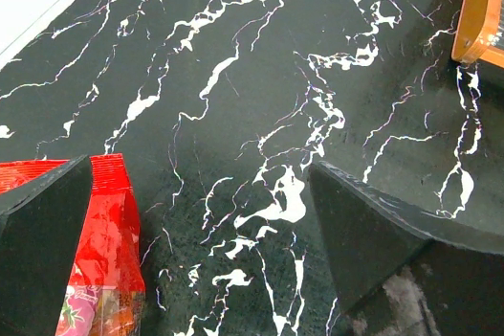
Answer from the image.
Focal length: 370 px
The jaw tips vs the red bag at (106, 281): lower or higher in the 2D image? higher
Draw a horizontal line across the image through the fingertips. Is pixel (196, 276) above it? no
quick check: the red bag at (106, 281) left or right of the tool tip left
